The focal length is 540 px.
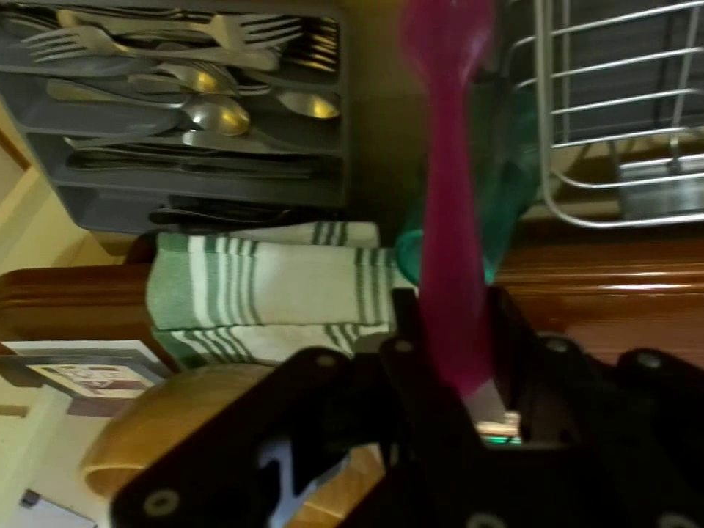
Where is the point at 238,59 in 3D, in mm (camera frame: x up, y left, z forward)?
(154, 85, 403)

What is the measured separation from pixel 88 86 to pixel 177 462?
1.576ft

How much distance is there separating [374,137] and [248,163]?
12.1 cm

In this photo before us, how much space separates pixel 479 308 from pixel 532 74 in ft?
0.872

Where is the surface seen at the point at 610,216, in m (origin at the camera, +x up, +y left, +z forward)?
(0.034, -0.185, 0.387)

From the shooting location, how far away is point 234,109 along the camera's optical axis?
463 millimetres

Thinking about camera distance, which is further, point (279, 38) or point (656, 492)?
point (279, 38)

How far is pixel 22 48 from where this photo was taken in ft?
1.442

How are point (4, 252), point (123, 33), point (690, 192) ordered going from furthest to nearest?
point (4, 252)
point (123, 33)
point (690, 192)

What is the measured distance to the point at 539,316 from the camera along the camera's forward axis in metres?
0.406

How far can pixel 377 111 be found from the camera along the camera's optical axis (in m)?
0.468

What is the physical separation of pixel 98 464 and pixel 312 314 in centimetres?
19.5

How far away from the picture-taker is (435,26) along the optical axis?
0.591 ft

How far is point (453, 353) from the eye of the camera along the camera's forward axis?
0.501 feet

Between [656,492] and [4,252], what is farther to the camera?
[4,252]

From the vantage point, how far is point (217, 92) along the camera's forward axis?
1.476 feet

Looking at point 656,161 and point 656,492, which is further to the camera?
point 656,161

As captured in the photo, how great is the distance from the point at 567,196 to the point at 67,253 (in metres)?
0.720

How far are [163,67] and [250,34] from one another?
104 mm

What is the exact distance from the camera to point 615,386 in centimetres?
10.4

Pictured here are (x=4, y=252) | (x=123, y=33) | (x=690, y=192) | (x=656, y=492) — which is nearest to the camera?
(x=656, y=492)

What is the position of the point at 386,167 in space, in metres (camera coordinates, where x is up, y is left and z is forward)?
(0.092, -0.033, 0.514)

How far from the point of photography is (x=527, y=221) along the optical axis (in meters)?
0.403
